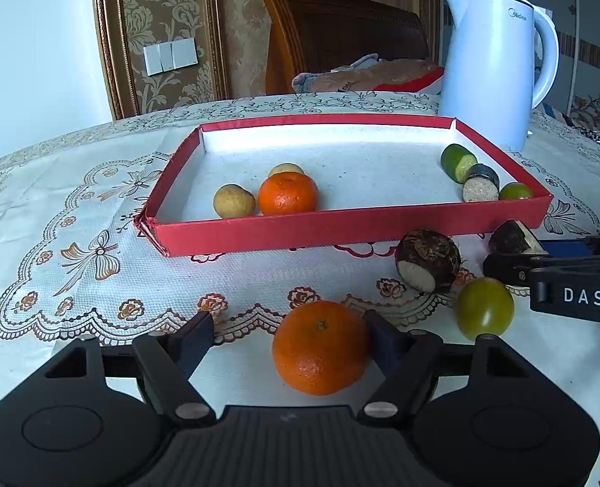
1. Please report the distance between the lens and point (36, 245).
0.22m.
2. Please report the distance between the lens and point (511, 301).
0.14m.
3. Please report the distance between the lens and point (131, 262).
0.21m.
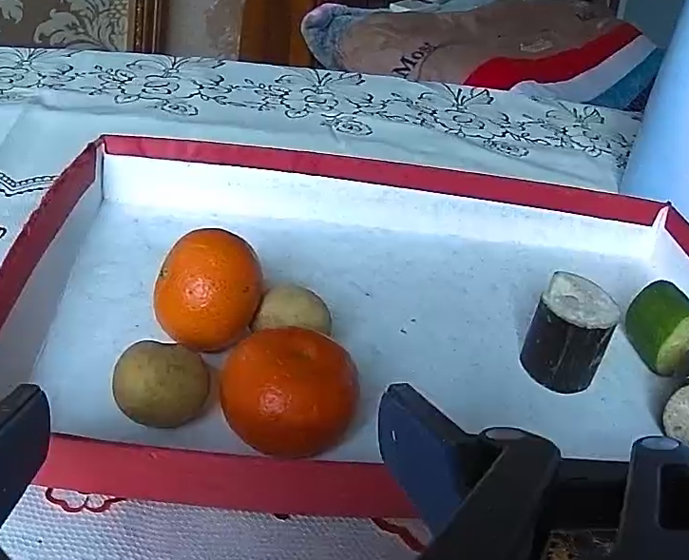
4. Please report the distance between the lens and point (540, 210).
0.37m.
5. Please report the distance between the lens and point (162, 556).
0.18m.
6. Please report the distance between the lens and point (651, 18).
3.30m.
